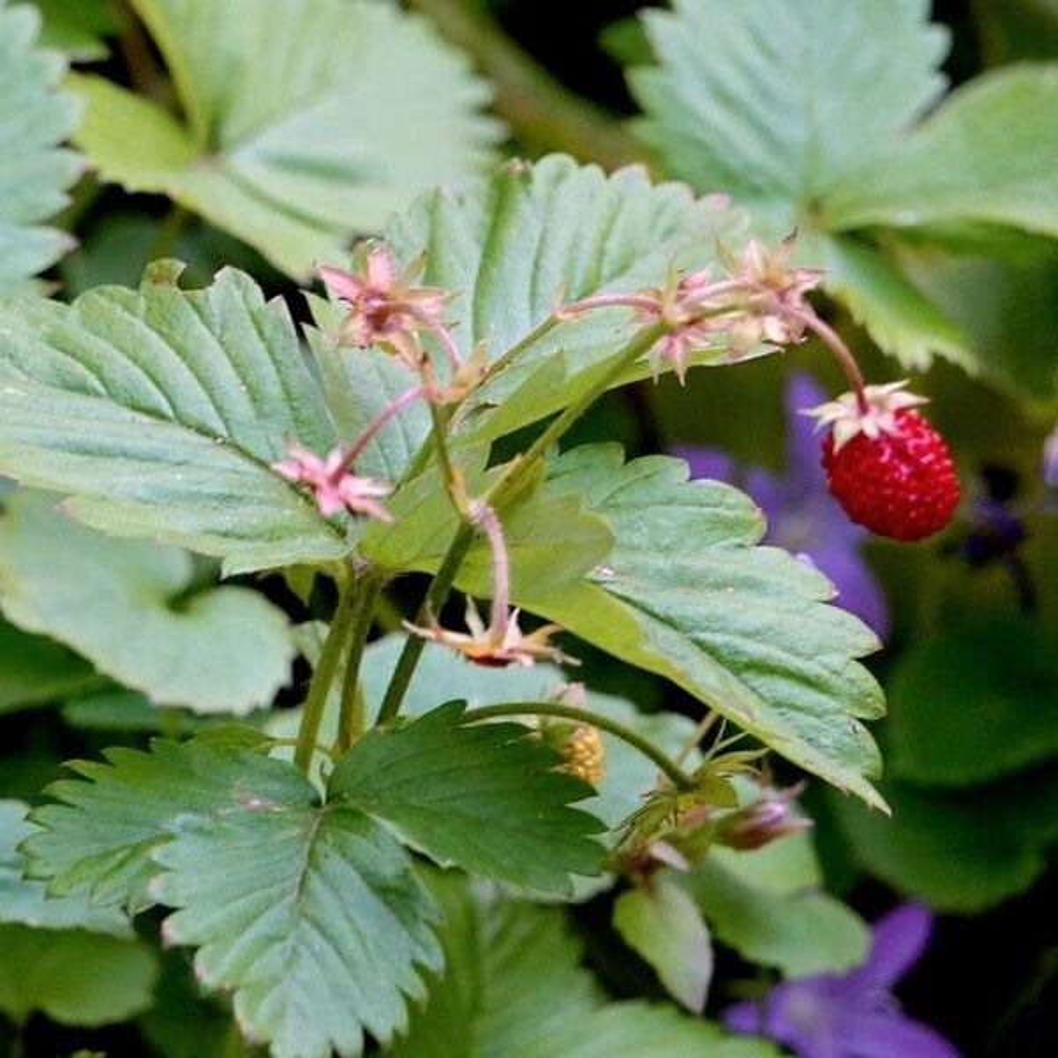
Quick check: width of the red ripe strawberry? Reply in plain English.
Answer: Best guess: 1.1 centimeters.
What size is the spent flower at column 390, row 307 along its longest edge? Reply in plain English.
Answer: Maybe 1.4 centimeters.
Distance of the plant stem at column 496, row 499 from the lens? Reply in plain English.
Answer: That's 22.3 centimeters.
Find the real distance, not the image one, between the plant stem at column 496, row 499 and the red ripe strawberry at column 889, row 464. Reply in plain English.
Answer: Approximately 4.0 centimeters.
